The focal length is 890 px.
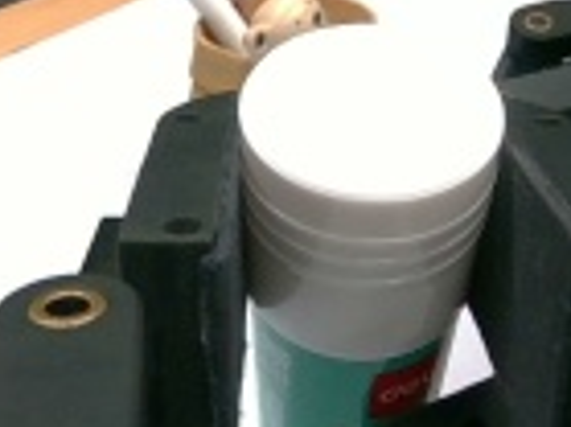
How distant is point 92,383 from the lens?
62 millimetres

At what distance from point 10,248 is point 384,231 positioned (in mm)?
311

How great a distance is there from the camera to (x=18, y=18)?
59.5 centimetres

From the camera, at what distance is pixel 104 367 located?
64mm

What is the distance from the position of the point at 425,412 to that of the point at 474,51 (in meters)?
0.421

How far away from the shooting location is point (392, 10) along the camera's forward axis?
553 millimetres

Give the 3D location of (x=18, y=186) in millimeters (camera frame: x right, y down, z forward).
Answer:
(-120, -12, 402)

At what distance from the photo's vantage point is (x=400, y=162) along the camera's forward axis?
79 mm

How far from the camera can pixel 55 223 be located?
378mm

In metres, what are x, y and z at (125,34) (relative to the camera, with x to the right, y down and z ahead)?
(-0.096, -0.108, 0.539)

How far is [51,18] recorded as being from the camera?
593mm

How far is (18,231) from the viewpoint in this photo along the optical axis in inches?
14.76

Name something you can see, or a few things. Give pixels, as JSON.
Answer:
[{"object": "glue stick", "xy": [359, 334]}]
